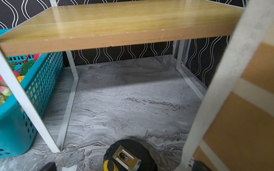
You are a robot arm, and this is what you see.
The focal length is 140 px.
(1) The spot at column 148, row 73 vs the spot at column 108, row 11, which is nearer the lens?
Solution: The spot at column 108, row 11, by the look of it.
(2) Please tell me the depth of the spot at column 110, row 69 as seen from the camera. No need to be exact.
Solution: It's about 0.40 metres away.
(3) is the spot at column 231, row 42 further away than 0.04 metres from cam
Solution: yep
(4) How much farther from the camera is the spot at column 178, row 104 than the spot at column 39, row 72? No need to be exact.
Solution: By about 0.08 metres.
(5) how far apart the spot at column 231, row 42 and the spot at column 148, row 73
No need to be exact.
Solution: About 0.31 metres apart.
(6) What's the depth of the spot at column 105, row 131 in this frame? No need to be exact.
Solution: It's 0.24 metres away.
